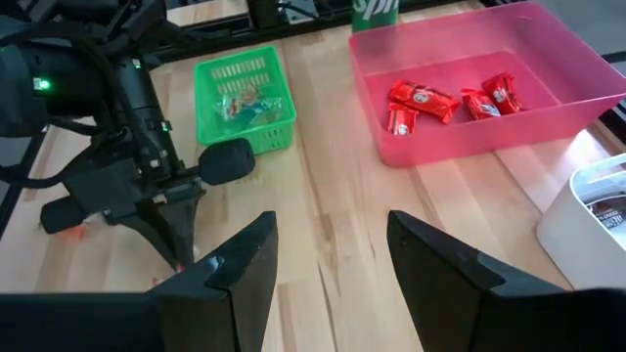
**Question:** If you subtract the horizontal image position of the green soda can at pixel (377, 18) from that of the small candy at pixel (474, 103), measured from the left edge, is the result positive?
**Answer:** yes

**Question:** Always grabbing the rightmost remaining item in view, which of the small candy at pixel (474, 103) or the green soda can at pixel (377, 18) gets picked second?
**Answer:** the green soda can

